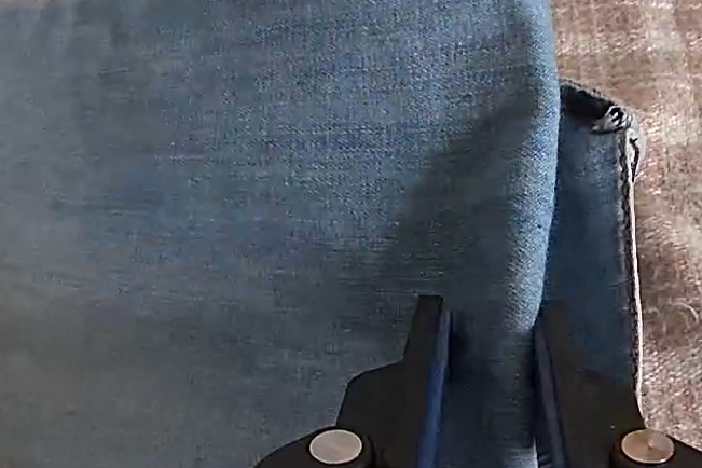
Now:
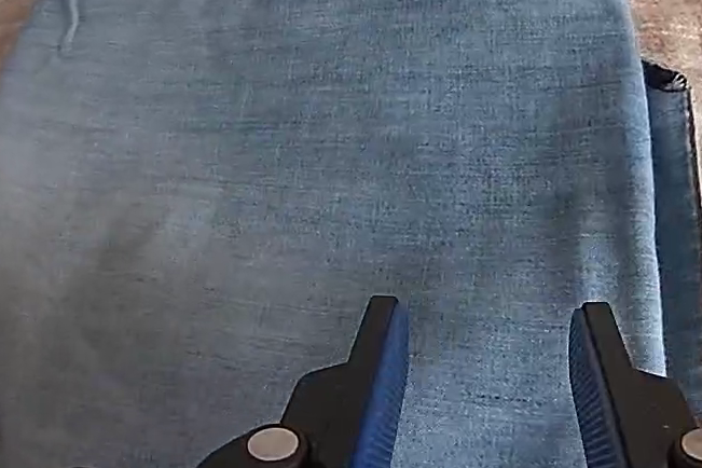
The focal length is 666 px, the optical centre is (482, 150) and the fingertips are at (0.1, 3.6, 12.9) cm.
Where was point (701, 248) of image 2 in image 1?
[632, 323]
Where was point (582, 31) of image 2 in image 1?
[479, 66]
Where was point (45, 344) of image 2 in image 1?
out of view
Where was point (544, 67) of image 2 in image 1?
[429, 121]
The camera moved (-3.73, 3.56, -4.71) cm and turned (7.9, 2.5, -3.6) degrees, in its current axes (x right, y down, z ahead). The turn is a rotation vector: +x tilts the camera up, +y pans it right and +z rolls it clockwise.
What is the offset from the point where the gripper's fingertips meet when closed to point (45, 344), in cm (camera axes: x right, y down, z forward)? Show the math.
Match in image 1: out of view, so can't triangulate
Estimated depth: about 14.9 cm
Right of the camera: about -12.0 cm
Down from the camera: about 5.4 cm
Offset = (right, down, depth) - fingertips = (-12.0, 5.4, 14.9) - (0.1, 3.6, 12.9) = (-12.1, 1.8, 2.0) cm
Between the fingers? no
